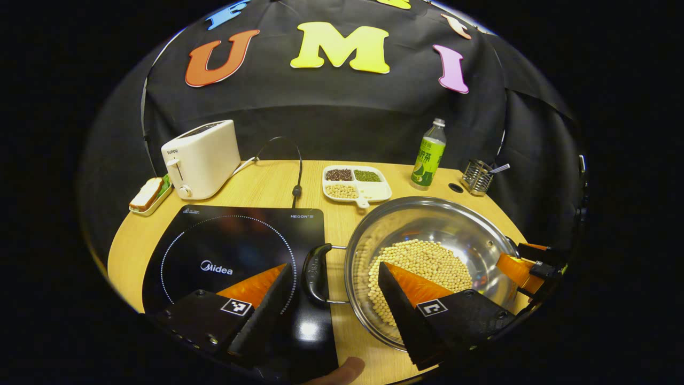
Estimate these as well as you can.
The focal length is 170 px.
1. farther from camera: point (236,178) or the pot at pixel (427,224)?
point (236,178)
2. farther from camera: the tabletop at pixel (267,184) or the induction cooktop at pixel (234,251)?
the tabletop
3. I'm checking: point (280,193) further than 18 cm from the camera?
yes
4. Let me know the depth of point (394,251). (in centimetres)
22.1 cm
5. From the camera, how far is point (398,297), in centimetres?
9.1 cm
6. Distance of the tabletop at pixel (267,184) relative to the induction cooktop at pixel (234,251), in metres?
0.248 m
